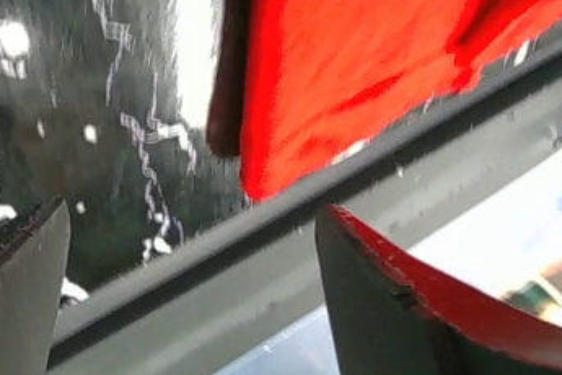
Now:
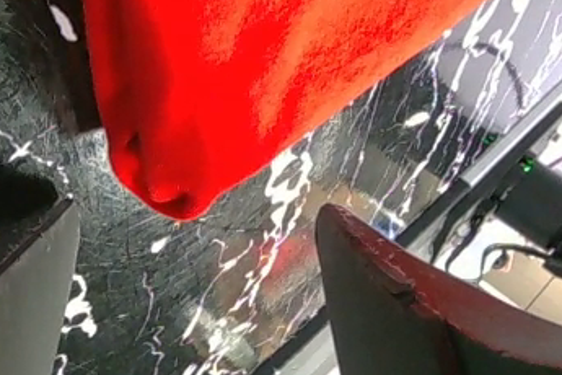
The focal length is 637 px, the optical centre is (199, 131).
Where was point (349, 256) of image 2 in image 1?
on the gripper
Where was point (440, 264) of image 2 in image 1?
out of view
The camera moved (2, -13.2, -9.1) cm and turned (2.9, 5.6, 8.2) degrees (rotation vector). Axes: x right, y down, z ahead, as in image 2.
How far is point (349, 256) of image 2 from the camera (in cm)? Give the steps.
Same point in image 1: it moves with the camera, so can't triangulate
Depth ~ 11.6 cm
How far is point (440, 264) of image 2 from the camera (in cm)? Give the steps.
Same point in image 1: out of view, so can't triangulate
Depth ~ 56.8 cm
